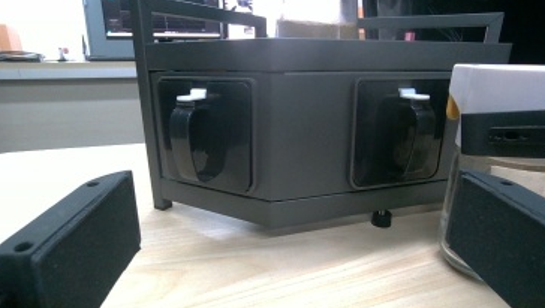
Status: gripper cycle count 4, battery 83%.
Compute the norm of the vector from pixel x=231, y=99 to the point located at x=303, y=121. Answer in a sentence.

As the crow flies, pixel x=231, y=99 to the point located at x=303, y=121 is 5.0 centimeters.

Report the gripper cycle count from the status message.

4 cycles

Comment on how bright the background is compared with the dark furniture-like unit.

The background is bright and washed out in places, while the unit is much darker.

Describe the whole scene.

A dark, angular unit with two black panels, each with a curved black handle-like part and a white piece at the top, stands on a pale wood-look surface. Two black gripper fingers reach in from the lower corners, and a clear container with a white upper part is at the right. A screen and other items are visible in the bright background.

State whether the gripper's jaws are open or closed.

The jaws are open, with a wide gap between them.

